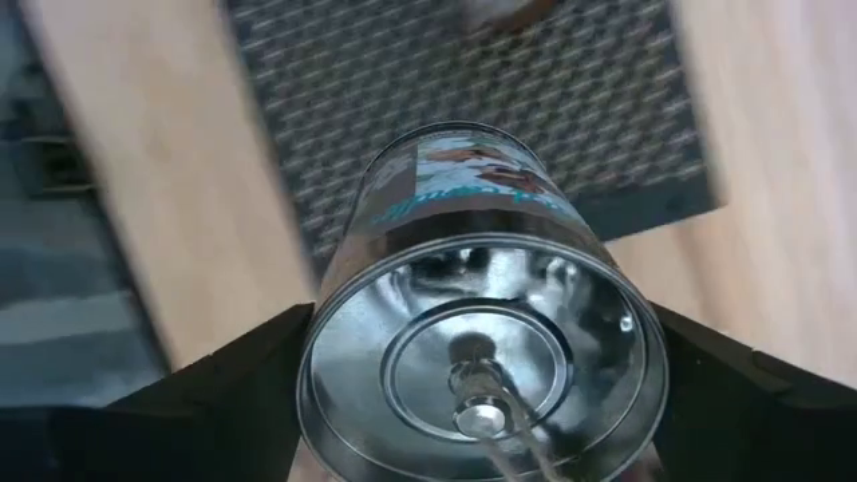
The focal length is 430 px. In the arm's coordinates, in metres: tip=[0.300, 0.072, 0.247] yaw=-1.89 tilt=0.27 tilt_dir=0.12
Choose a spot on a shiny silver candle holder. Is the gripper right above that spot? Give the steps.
Shiny silver candle holder: at (482, 340)
Spot straight below the gripper: (468, 317)
Error right in the image ~ 0.003 m
Error up in the image ~ 0.002 m
Image right, in the arm's axes = (cos(yaw), sin(yaw)) = (cos(-1.89), sin(-1.89)) = (-0.314, -0.949)
Image up, in the arm's axes = (-sin(yaw), cos(yaw)) = (0.949, -0.314)
Move = error right * image right + error up * image up = 0.003 * (-0.314, -0.949) + 0.002 * (0.949, -0.314) = (0.001, -0.003) m
Goal = tip + move = (0.300, 0.072) + (0.001, -0.003) = (0.301, 0.069) m
Length of the move = sqrt(0.001**2 + (-0.003)**2) = 0.003 m
Lined up (within 0.02 m)? 0.003 < 0.02, so yes
